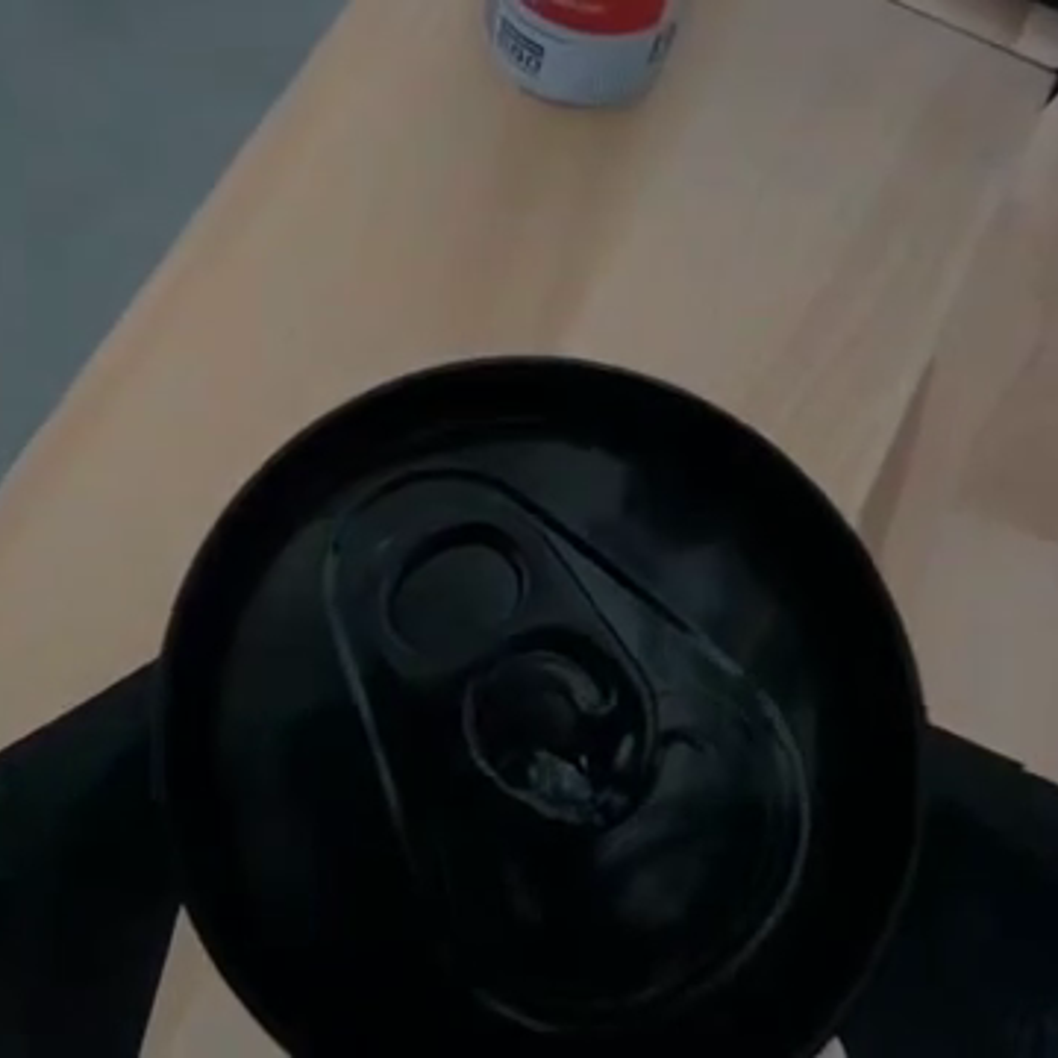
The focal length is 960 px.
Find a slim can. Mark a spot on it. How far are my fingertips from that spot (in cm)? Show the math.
Where the fingertips would meet: pixel (497, 705), depth ≈ 11.0 cm
Slim can: pixel (583, 48), depth ≈ 25.3 cm
Forward = object depth - fingertip depth = 25.3 - 11.0 = 14.3 cm
Right of the fingertips ≈ 3.7 cm
Down from the fingertips ≈ -15.0 cm
Distance = sqrt(forward^2 + right^2 + down^2) = sqrt(14.3^2 + 3.7^2 + (-15.0)^2) = 21.1 cm
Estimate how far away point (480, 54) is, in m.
0.279
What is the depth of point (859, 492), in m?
0.247
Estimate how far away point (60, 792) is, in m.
0.069
